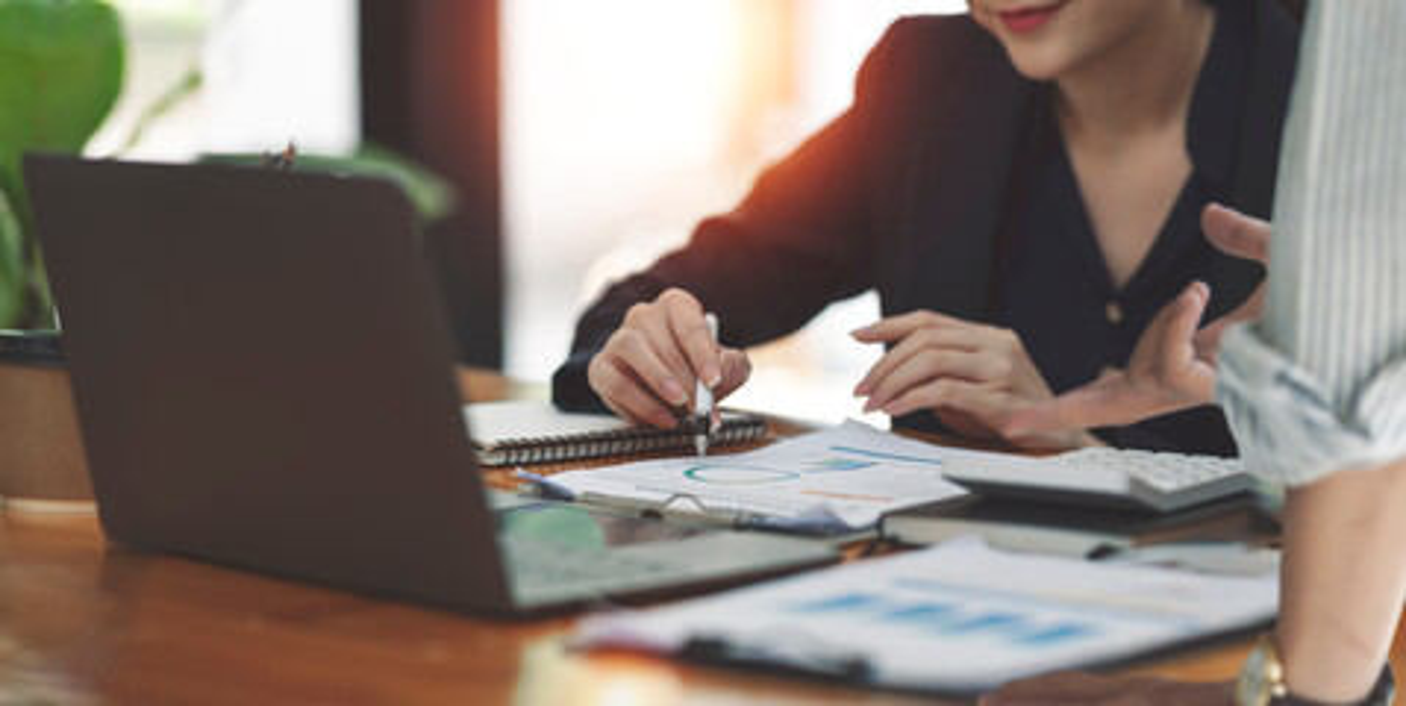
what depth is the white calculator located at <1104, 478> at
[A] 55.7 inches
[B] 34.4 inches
[A]
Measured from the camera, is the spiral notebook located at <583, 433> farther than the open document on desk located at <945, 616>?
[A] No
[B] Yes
[B]
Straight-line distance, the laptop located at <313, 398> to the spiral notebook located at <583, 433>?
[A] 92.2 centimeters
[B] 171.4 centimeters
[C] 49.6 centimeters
[C]
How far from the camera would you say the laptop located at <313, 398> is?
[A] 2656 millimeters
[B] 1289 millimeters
[B]
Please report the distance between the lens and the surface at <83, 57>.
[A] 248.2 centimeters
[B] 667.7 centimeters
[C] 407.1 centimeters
[A]
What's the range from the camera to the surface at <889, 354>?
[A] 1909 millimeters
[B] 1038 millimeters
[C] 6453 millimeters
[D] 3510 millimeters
[A]
